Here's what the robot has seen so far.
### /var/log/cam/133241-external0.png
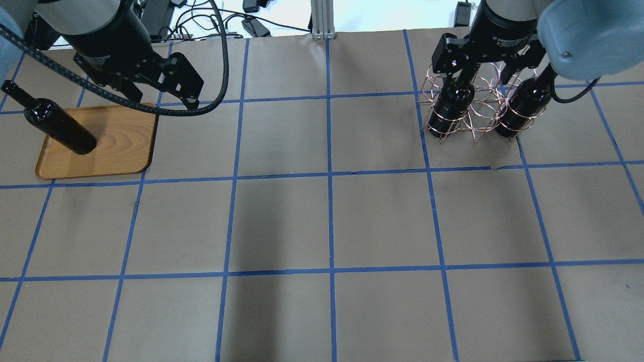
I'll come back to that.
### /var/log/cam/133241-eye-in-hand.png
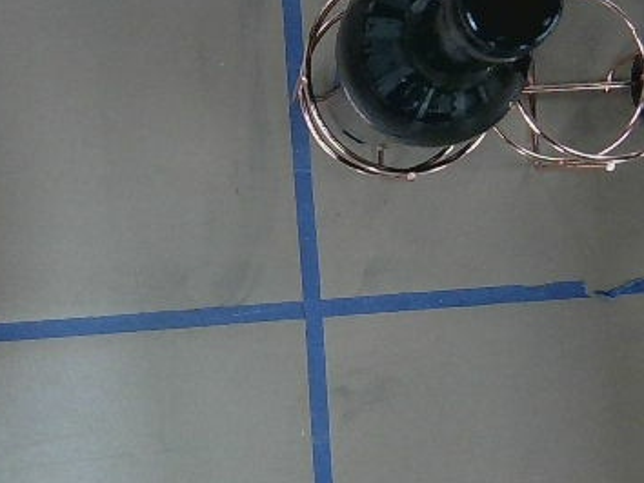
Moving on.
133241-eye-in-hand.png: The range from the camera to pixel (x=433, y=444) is 47.6 cm.
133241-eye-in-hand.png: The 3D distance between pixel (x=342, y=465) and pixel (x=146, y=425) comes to 11.1 cm.
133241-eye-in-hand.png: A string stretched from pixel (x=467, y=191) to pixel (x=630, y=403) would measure 15.3 cm.
